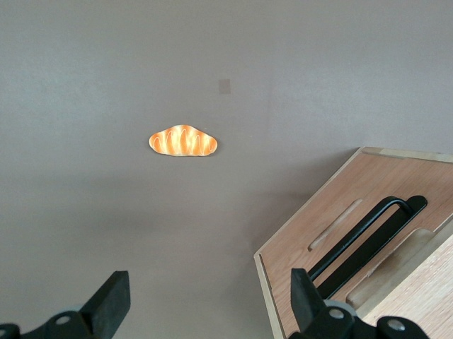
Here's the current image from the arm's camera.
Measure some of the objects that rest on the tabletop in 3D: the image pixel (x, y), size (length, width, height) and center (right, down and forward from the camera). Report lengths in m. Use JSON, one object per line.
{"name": "orange croissant", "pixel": [183, 140], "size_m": [0.135, 0.057, 0.026], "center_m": [-0.087, -0.060, 0.562]}

